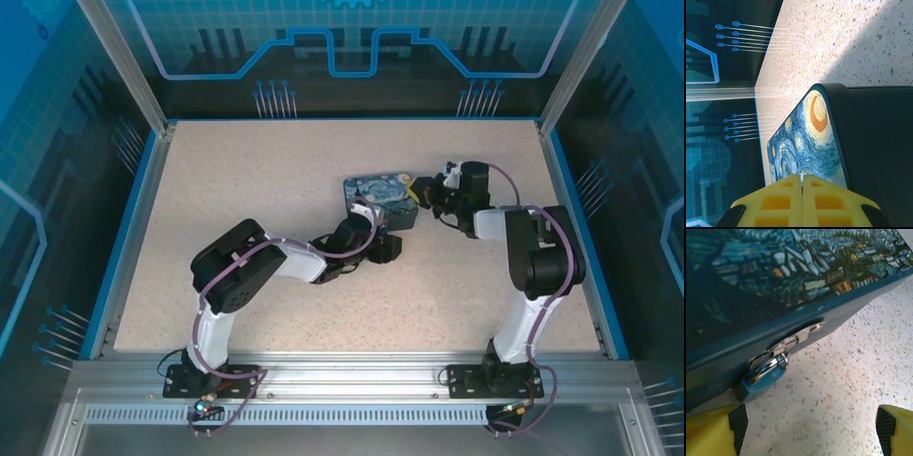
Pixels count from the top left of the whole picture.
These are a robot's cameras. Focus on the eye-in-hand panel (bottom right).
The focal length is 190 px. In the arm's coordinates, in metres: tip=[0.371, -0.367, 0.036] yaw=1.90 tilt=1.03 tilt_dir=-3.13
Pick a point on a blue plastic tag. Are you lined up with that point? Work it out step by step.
Blue plastic tag: at (761, 383)
Going straight down, the gripper lands at: (792, 418)
Error right in the image ≈ -0.027 m
Error up in the image ≈ 0.010 m
Image right, in the arm's axes = (cos(yaw), sin(yaw)) = (cos(1.90), sin(1.90)) = (-0.323, 0.946)
Image up, in the arm's axes = (-sin(yaw), cos(yaw)) = (-0.946, -0.323)
Move = error right × image right + error up × image up = -0.027 × (-0.323, 0.946) + 0.010 × (-0.946, -0.323) = (-0.001, -0.029) m
Target = tip + move = (0.371, -0.367) + (-0.001, -0.029) = (0.370, -0.396) m
Distance to move = √((-0.001)² + (-0.029)²) = 0.029 m
Lined up (within 0.02 m)? 0.029 ≥ 0.02, so no
